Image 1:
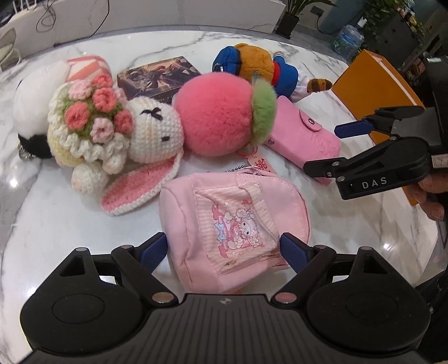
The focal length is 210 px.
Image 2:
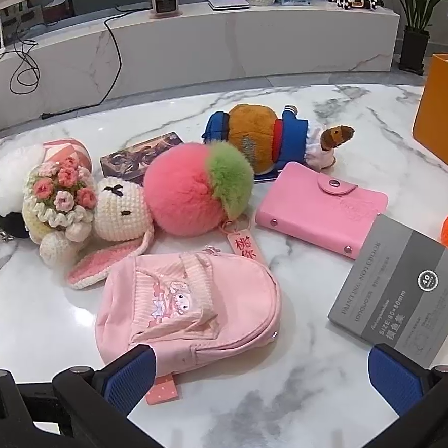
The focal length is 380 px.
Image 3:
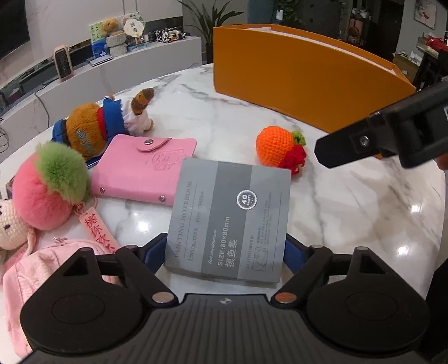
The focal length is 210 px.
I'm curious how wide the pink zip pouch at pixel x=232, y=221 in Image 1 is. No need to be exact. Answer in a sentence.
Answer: The physical width of the pink zip pouch at pixel x=232, y=221 in Image 1 comes out to 80 mm.
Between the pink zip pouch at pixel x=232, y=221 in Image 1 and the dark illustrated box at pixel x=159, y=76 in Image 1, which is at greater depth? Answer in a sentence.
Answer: Ranking the pink zip pouch at pixel x=232, y=221 in Image 1 and the dark illustrated box at pixel x=159, y=76 in Image 1 by depth, the farther comes out as the dark illustrated box.
